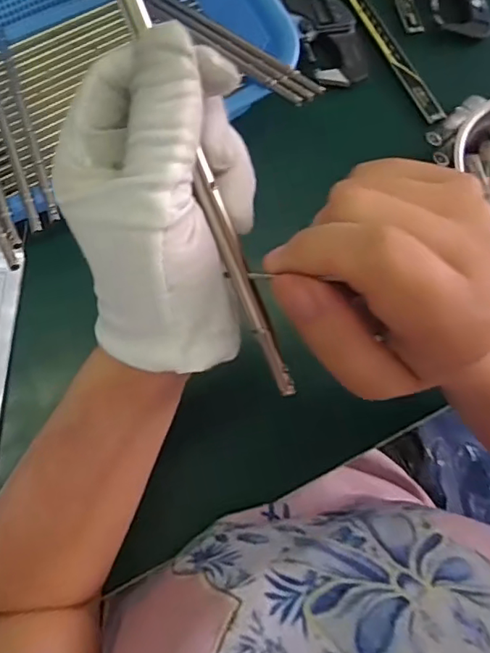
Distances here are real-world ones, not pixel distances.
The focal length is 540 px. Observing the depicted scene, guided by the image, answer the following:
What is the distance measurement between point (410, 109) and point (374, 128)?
35 millimetres

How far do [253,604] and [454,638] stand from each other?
0.073m

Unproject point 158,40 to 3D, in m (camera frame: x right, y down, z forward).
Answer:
(-0.024, -0.083, 0.138)

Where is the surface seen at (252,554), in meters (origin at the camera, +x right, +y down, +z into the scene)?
(-0.001, 0.096, 0.287)

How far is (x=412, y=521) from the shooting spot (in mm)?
299

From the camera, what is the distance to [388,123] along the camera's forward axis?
0.436 m

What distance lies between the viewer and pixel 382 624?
0.252m

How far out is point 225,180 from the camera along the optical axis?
0.579ft

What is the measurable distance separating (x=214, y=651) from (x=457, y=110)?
40.1 centimetres

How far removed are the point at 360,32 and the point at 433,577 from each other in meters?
0.390

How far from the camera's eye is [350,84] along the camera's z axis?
426mm

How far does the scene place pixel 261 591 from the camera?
0.266 meters

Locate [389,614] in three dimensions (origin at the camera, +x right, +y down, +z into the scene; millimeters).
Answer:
(50, 101, 254)

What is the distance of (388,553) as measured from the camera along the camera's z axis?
11.02 inches

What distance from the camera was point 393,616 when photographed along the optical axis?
254mm

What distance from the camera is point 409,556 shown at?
277mm

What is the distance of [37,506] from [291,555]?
4.54 inches
